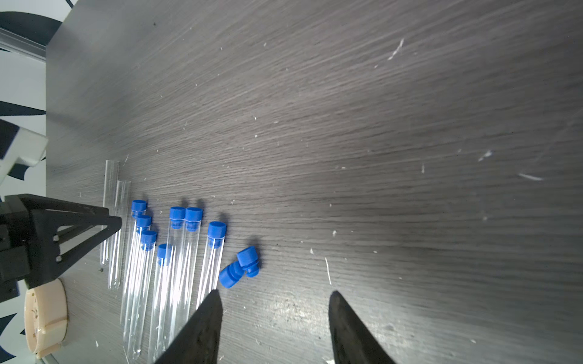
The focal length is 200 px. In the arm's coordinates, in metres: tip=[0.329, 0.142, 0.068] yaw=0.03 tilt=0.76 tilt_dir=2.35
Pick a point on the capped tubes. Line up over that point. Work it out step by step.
Capped tubes: pixel (214, 254)
Spot straight below the gripper: (326, 266)
Gap right in the image ≈ -0.113 m
Gap up in the image ≈ -0.009 m (measured parallel to the ground, though from here the point appears above the landing spot)
Image right, in the arm's axes = (cos(yaw), sin(yaw)) = (cos(0.03), sin(0.03)) = (1.000, 0.030)
Image up, in the arm's axes = (-sin(yaw), cos(yaw)) = (-0.030, 1.000)
Move = gap right × image right + gap up × image up = -0.113 × (1.000, 0.030) + (-0.009) × (-0.030, 1.000) = (-0.113, -0.012) m
New position = tip + move = (0.329, 0.142) + (-0.113, -0.012) = (0.216, 0.130) m
Distance to move = √((-0.113)² + (-0.012)²) = 0.114 m
Lined up before moving (within 0.02 m)? 0.114 ≥ 0.02, so no
